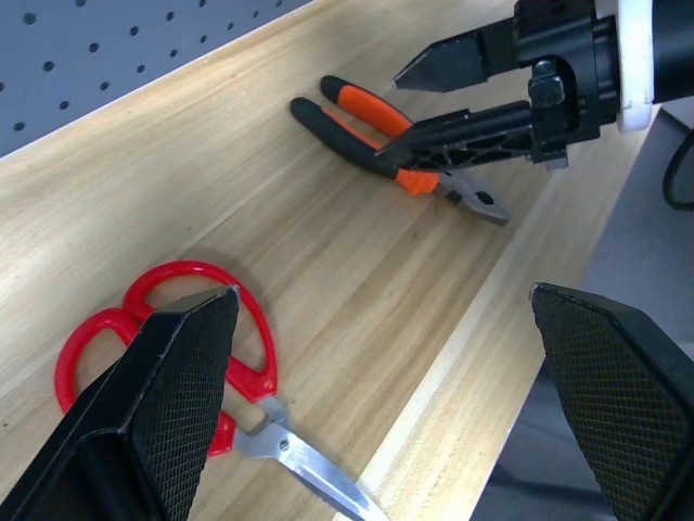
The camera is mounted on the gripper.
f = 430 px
(1) Distance of the spot at pixel (233, 16) from the lens?
Solution: It's 29.2 centimetres away.
(2) In terms of distance to the camera, which is greater: the spot at pixel (394, 219) or the spot at pixel (165, 231)?
Solution: The spot at pixel (394, 219) is farther.
(3) Find the depth of the spot at pixel (496, 147).
Solution: About 20.5 centimetres from the camera.
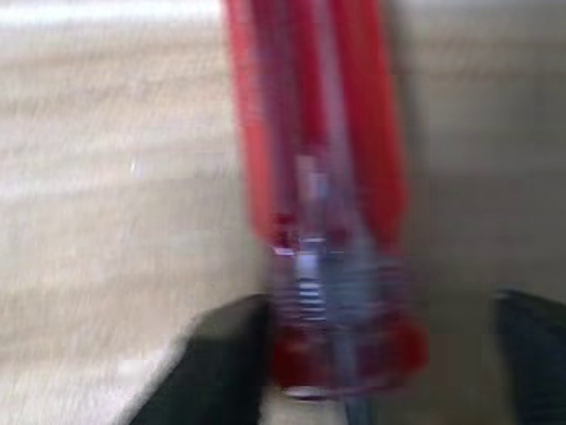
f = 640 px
(4) Distance of the spot at pixel (13, 195) from the lens?
Solution: It's 11.3 centimetres away.
(5) Find the depth of the spot at pixel (317, 177).
Solution: About 10.6 centimetres from the camera.
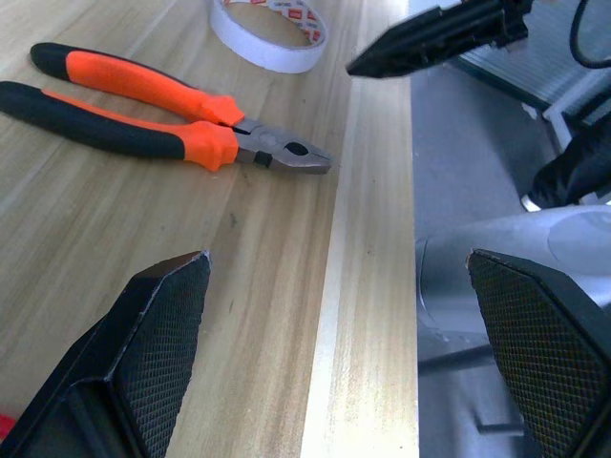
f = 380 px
(6) Distance of the spot at pixel (120, 53) from the lens?
Solution: It's 21.0 centimetres away.
(7) Find the depth of the spot at pixel (567, 265).
Solution: About 26.4 centimetres from the camera.
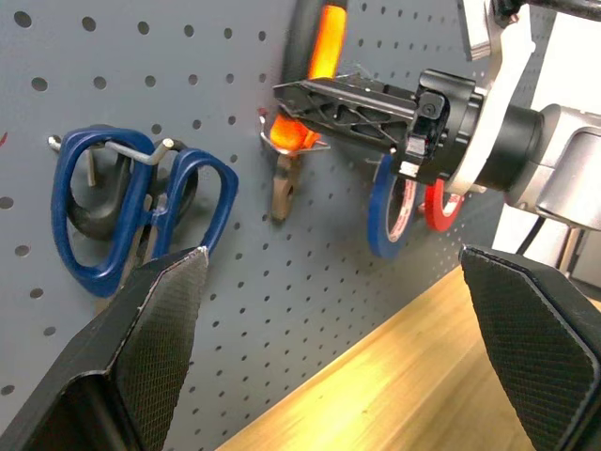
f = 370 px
(8) Distance of the spot at pixel (20, 287) from the lens?
Solution: It's 18.0 centimetres away.
(9) Find the depth of the spot at pixel (85, 225).
Solution: About 16.3 centimetres from the camera.
